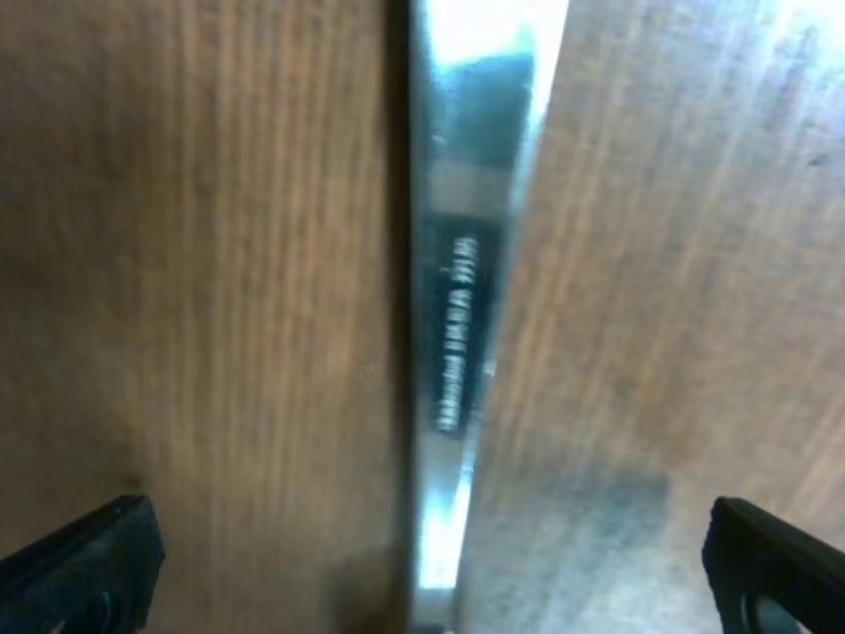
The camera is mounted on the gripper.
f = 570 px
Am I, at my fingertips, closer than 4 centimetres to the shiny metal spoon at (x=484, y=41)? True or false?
False
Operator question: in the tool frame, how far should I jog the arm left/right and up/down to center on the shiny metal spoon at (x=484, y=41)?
0.8 centimetres right and 7.3 centimetres up
